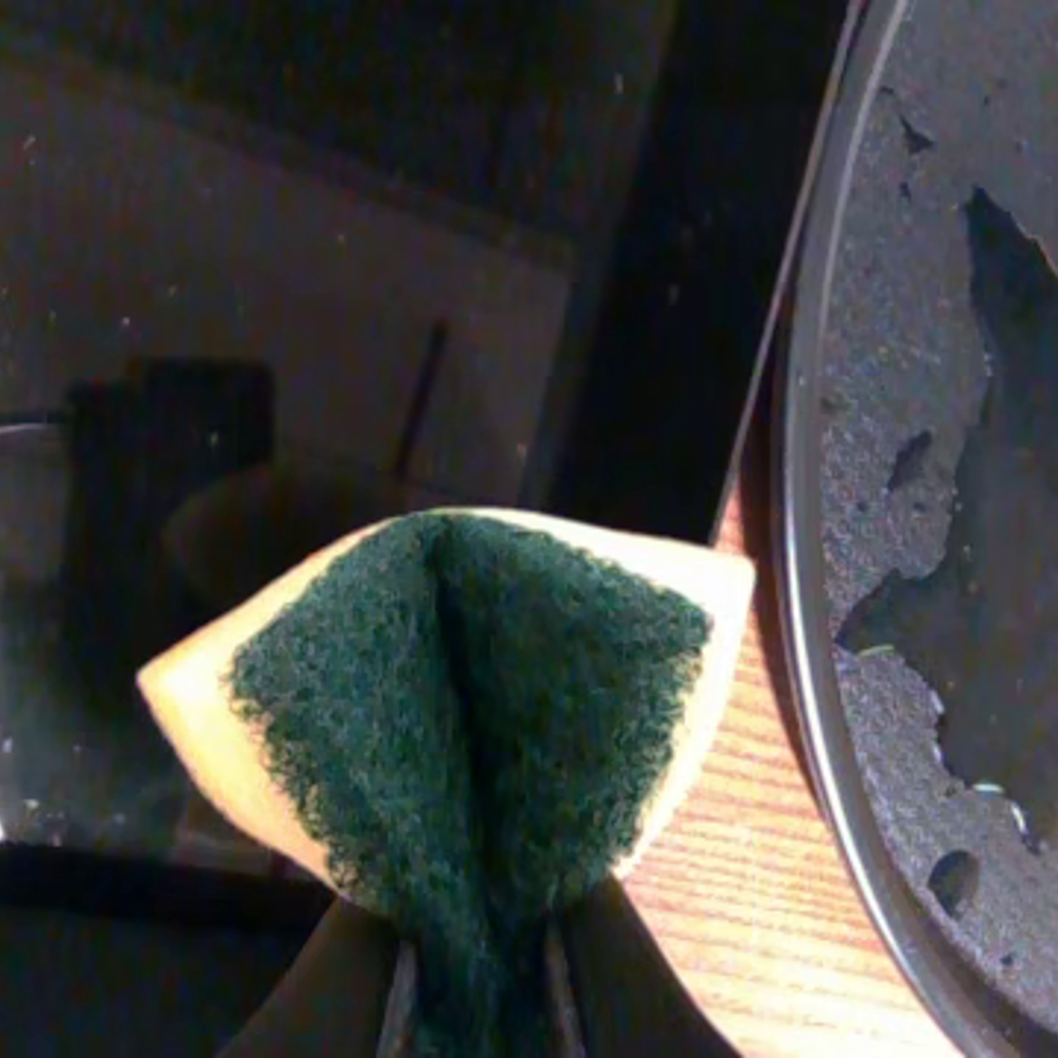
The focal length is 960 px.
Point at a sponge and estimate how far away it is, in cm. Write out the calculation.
Position in the image: (465, 680)
Opposite edges: (325, 876), (717, 557)
Span in the image = sqrt((717 - 325)**2 + (876 - 557)**2) = 505 px
Real span ~ 4.4 cm
Depth = focal length * real span / span in the image = 960 * 4.4 / 505 = 8.4 cm
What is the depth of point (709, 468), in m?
0.140
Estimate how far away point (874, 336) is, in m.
0.184
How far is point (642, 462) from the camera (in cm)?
15.7
